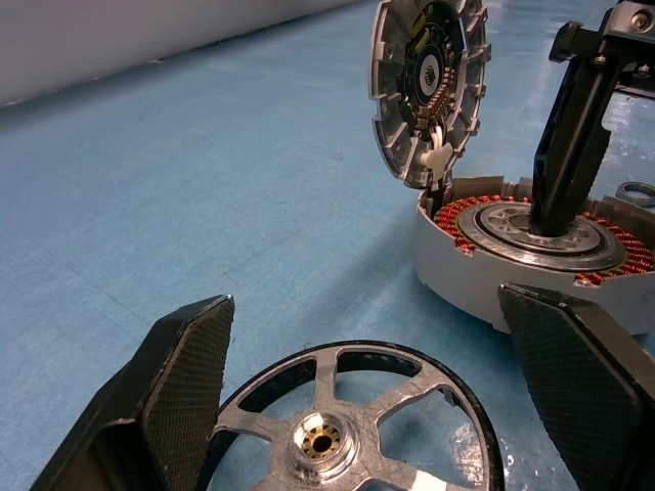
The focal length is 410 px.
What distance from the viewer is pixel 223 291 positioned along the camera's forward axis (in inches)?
7.37

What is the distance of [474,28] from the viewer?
158 millimetres

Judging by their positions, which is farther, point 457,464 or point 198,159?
point 198,159

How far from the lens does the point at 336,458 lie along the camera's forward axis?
0.329 feet

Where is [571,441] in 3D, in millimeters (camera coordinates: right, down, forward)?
(45, 36, 75)

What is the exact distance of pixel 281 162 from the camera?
0.917 feet

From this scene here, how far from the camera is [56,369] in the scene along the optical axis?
159mm

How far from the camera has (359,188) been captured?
24.6 centimetres

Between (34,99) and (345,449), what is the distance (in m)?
0.478

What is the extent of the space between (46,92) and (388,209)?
40.8 cm

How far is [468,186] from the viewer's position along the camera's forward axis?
184 millimetres

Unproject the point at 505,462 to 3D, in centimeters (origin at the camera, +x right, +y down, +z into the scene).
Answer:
(5.4, 6.5, 12.4)

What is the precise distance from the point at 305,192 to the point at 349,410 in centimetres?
15.7

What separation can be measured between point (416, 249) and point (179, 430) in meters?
0.121

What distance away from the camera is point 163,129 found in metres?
0.339

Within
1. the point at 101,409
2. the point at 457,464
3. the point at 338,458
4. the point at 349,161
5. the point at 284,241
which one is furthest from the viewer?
the point at 349,161

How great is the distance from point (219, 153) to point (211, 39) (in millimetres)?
351

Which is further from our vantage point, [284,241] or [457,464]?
[284,241]

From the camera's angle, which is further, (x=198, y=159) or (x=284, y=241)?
(x=198, y=159)

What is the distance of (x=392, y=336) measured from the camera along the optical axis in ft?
0.536

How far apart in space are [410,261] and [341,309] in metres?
0.045

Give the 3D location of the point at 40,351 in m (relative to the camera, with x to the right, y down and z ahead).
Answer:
(-0.119, 0.042, 0.166)

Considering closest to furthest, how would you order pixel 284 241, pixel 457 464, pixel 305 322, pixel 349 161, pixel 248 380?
pixel 457 464
pixel 248 380
pixel 305 322
pixel 284 241
pixel 349 161
